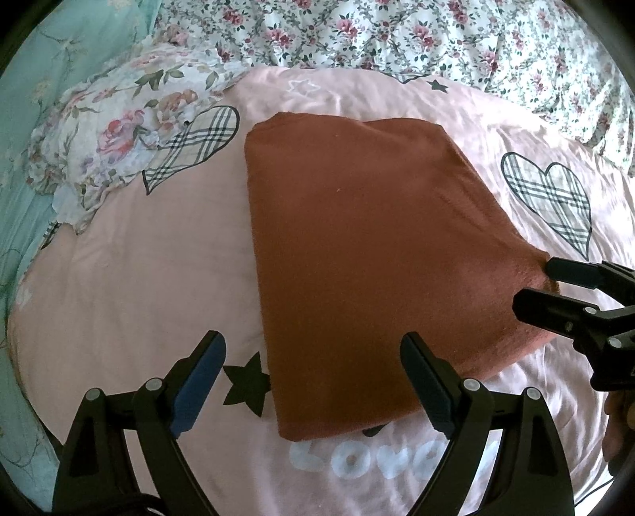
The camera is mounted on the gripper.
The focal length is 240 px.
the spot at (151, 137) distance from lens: 12.9 in
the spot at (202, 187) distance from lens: 10.6 in
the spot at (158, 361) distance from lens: 6.7 in
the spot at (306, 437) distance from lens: 5.0 in
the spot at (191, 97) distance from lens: 13.5 in
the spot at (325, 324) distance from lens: 5.8 in
